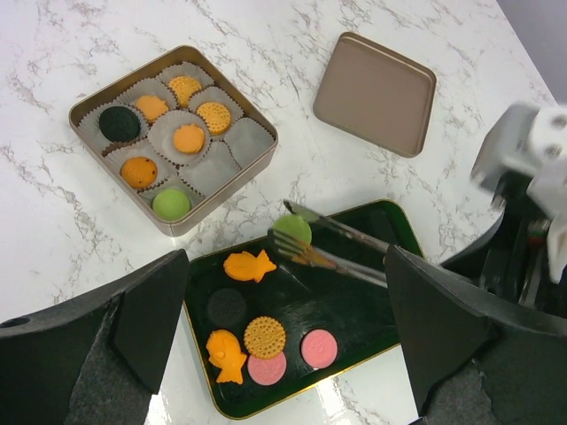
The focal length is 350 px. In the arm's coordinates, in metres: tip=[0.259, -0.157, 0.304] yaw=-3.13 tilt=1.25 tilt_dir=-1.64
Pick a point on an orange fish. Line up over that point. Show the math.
Orange fish: at (243, 266)
Spot straight below the gripper: (235, 311)
Offset right in the picture: about 0.006 m
Offset up in the picture: about 0.052 m
Picture right, in the arm's axes = (cos(yaw), sin(yaw)) = (cos(-3.13), sin(-3.13)) = (-1.000, -0.012)
Picture up, in the arm's axes = (-sin(yaw), cos(yaw)) = (0.012, -1.000)
Move = offset right * picture right + offset up * picture up = 0.006 * (-1.000, -0.012) + 0.052 * (0.012, -1.000) = (-0.005, -0.052) m
Target = tip + move = (0.259, -0.157) + (-0.005, -0.052) = (0.254, -0.209) m
Length of the move = sqrt((-0.005)^2 + (-0.052)^2) = 0.052 m
Lined up before the move (within 0.02 m)? 0.052 >= 0.02, so no
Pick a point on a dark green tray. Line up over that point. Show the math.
Dark green tray: at (307, 298)
Spot straight below the gripper: (235, 311)
Offset right in the picture: about 0.089 m
Offset up in the picture: about 0.017 m
Picture right, in the arm's axes = (cos(yaw), sin(yaw)) = (cos(-3.13), sin(-3.13)) = (-1.000, -0.012)
Picture up, in the arm's axes = (-sin(yaw), cos(yaw)) = (0.012, -1.000)
Move = offset right * picture right + offset up * picture up = 0.089 * (-1.000, -0.012) + 0.017 * (0.012, -1.000) = (-0.089, -0.018) m
Target = tip + move = (0.259, -0.157) + (-0.089, -0.018) = (0.170, -0.175) m
Length of the move = sqrt((-0.089)^2 + (-0.018)^2) = 0.091 m
Lined up before the move (within 0.02 m)? 0.091 >= 0.02, so no
